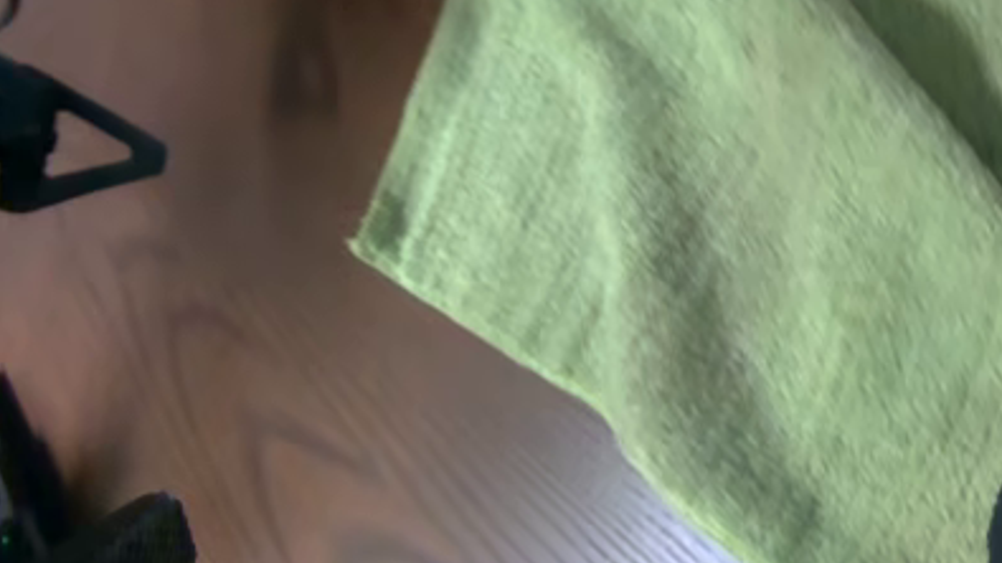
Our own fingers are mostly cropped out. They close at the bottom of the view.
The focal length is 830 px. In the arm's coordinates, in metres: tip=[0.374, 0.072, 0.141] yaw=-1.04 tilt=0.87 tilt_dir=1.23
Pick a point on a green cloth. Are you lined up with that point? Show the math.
Green cloth: at (759, 191)
Spot straight below the gripper: (930, 475)
Offset right in the image ~ -0.045 m
Offset up in the image ~ 0.085 m
Image right, in the arm's axes = (cos(yaw), sin(yaw)) = (cos(-1.04), sin(-1.04)) = (0.506, -0.862)
Image up, in the arm's axes = (-sin(yaw), cos(yaw)) = (0.862, 0.506)
Move = offset right * image right + offset up * image up = -0.045 * (0.506, -0.862) + 0.085 * (0.862, 0.506) = (0.051, 0.082) m
New position = tip + move = (0.374, 0.072) + (0.051, 0.082) = (0.425, 0.154) m
Length of the move = sqrt(0.051**2 + 0.082**2) = 0.097 m
Lined up (within 0.02 m)? 0.097 >= 0.02, so no
